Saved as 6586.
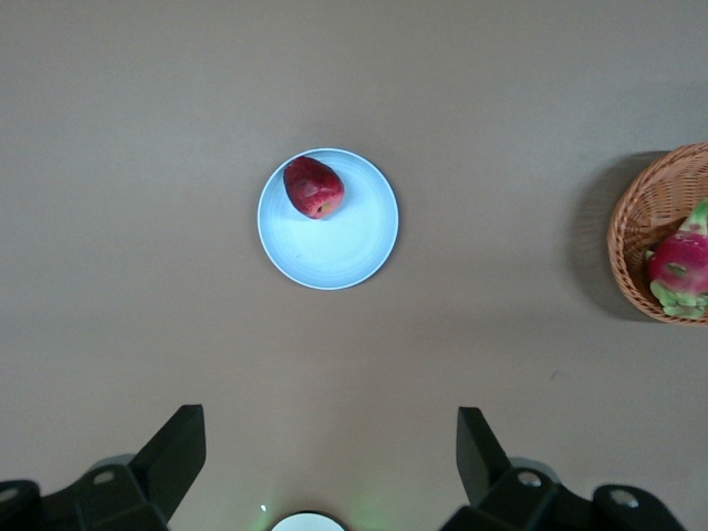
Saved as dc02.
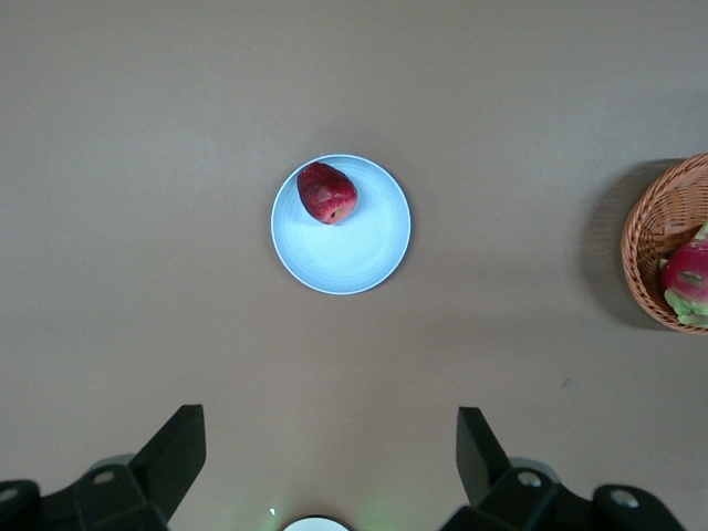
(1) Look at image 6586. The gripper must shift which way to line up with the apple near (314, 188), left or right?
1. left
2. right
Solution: 1.
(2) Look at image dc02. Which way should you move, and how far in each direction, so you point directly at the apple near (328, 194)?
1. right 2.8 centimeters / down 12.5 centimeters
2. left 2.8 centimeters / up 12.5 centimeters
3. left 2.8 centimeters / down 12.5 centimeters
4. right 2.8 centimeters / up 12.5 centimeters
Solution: 2.
